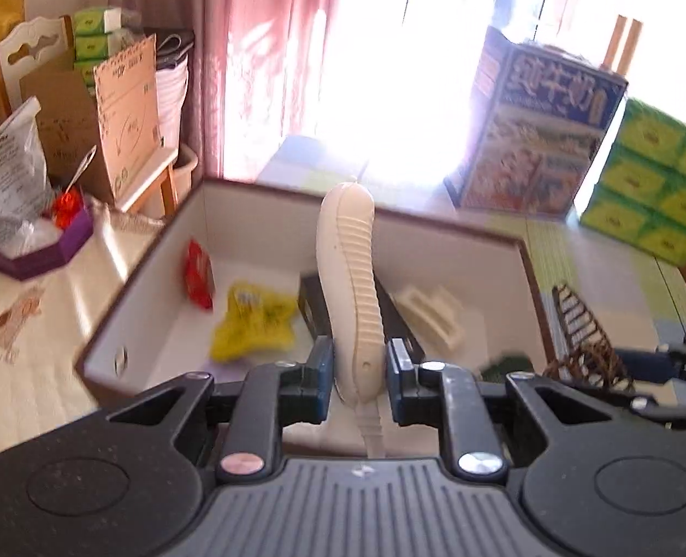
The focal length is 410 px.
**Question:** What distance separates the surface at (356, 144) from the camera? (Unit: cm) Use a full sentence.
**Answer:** In camera coordinates, the surface at (356, 144) has a depth of 72.4 centimeters.

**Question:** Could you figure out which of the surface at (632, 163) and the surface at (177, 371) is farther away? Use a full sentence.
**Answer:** Of the pair the surface at (632, 163) and the surface at (177, 371), the one farther out is the surface at (632, 163).

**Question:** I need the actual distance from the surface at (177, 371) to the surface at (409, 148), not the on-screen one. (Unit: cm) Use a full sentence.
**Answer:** The distance of the surface at (177, 371) from the surface at (409, 148) is about 58.6 centimeters.

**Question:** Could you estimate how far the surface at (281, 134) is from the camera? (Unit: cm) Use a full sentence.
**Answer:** The depth at the surface at (281, 134) is 159.2 centimeters.

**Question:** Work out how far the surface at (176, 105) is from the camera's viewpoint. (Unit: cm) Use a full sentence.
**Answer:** The z-distance from the camera to the surface at (176, 105) is 132.3 centimeters.

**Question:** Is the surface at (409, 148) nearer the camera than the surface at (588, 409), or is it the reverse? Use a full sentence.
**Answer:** Between the surface at (409, 148) and the surface at (588, 409), the one closer to the camera is the surface at (588, 409).

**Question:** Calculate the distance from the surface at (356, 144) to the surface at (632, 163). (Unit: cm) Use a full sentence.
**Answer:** The surface at (632, 163) lies at a distance from the surface at (356, 144) of about 50.4 centimeters.

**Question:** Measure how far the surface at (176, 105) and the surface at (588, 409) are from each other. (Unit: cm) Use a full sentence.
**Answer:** The distance from the surface at (176, 105) to the surface at (588, 409) is 156.6 centimeters.

